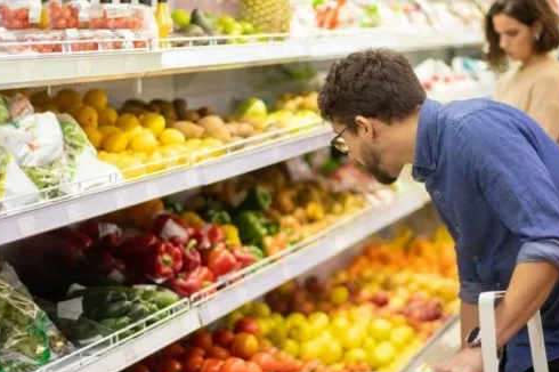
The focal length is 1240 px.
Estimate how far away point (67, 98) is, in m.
4.031
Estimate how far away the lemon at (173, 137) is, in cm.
430.5
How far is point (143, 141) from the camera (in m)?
4.059
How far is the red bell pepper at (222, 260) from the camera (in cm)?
443.8
